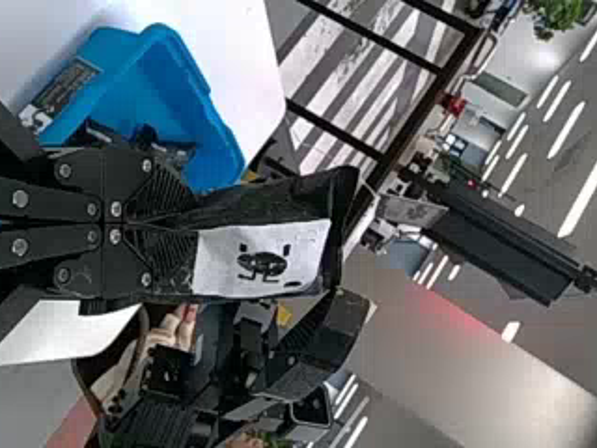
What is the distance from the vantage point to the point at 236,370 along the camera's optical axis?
278 millimetres

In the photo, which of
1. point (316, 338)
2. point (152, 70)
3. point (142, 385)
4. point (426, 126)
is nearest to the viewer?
point (316, 338)

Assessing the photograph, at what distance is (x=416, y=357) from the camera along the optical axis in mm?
2253

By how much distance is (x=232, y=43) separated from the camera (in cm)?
56.6

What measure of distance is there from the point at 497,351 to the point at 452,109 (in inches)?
54.63

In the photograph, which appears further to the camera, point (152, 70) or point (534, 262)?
point (534, 262)

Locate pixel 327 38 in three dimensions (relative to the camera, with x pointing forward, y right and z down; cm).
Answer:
(270.9, 19.9, -125.8)

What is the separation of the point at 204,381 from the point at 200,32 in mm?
413

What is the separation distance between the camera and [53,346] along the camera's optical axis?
1.981ft

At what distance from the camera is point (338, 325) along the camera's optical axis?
0.694 ft

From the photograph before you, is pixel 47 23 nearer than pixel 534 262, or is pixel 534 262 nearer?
pixel 47 23

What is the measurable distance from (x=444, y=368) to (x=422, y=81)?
5.043 m

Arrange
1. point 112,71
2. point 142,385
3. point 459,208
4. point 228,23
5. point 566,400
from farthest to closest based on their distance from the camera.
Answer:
point 566,400, point 459,208, point 228,23, point 112,71, point 142,385

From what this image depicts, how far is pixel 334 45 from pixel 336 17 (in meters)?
0.943

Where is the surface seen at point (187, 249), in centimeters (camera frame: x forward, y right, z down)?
(16.0, -4.3, 1.0)

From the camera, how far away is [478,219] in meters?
1.783

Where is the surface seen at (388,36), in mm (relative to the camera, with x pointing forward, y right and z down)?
(3883, 889, -1840)

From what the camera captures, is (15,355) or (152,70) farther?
(15,355)

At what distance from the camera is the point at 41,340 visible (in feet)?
1.886

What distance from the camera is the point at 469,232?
1804 mm

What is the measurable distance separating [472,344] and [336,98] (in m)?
2.354

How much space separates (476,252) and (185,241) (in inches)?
72.58

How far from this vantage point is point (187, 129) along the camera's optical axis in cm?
56.1
